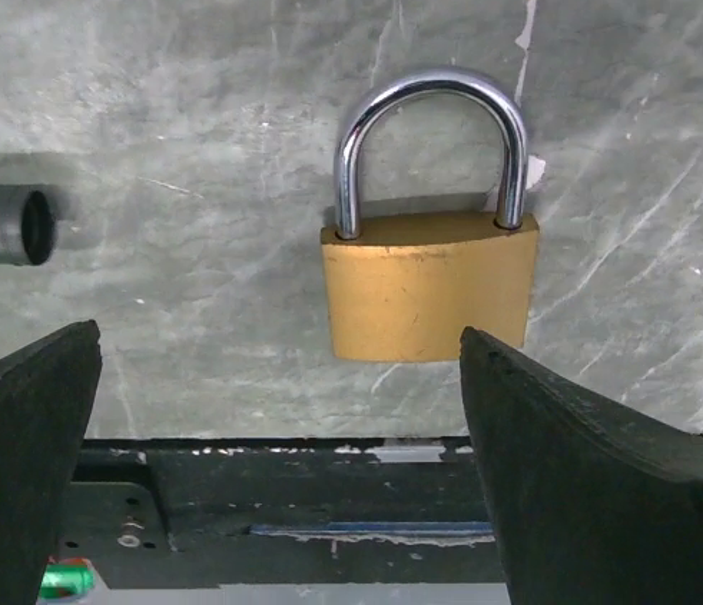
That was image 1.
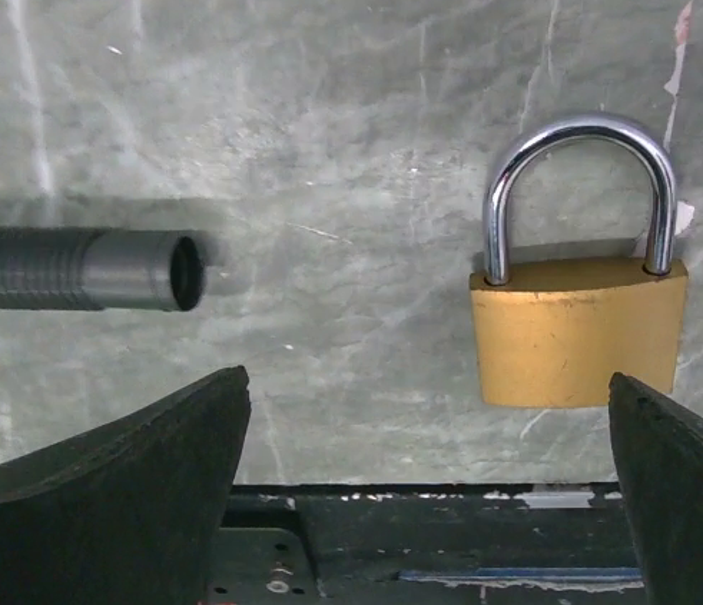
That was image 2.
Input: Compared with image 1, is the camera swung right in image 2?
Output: no
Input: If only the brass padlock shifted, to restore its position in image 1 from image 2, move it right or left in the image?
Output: left
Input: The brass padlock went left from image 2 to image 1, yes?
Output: yes
